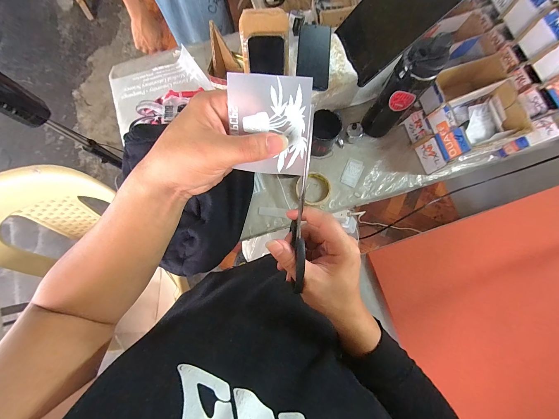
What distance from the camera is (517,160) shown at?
1.118 metres

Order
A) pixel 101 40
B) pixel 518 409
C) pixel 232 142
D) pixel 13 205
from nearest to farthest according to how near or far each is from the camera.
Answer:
pixel 232 142
pixel 518 409
pixel 13 205
pixel 101 40

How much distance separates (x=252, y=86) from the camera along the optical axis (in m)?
0.195

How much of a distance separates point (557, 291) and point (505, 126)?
0.368 metres

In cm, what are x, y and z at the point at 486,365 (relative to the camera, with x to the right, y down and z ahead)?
(40.1, 30.1, 47.6)

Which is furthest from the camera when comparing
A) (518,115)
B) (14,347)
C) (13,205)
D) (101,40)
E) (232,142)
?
(101,40)

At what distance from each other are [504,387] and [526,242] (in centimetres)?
28.7

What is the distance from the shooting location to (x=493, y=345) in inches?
18.98

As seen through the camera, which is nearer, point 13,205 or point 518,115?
point 518,115

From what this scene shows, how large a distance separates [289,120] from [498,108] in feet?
2.106

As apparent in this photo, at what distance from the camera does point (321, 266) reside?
0.839 ft

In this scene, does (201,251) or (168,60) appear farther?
(168,60)

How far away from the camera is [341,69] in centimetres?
60.3

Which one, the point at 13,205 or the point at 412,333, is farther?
the point at 13,205

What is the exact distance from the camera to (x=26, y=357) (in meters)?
0.214

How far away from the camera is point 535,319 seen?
48.7cm

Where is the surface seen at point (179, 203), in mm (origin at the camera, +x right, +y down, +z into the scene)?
(-102, -6, 251)

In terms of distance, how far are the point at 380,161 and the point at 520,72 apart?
354 mm

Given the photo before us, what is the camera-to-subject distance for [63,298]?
10.28 inches

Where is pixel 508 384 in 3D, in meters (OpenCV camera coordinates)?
(0.439, 0.336, 0.472)

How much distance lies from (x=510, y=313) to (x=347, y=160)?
0.481m

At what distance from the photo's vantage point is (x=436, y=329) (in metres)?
0.478

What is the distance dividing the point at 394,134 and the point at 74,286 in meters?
0.768
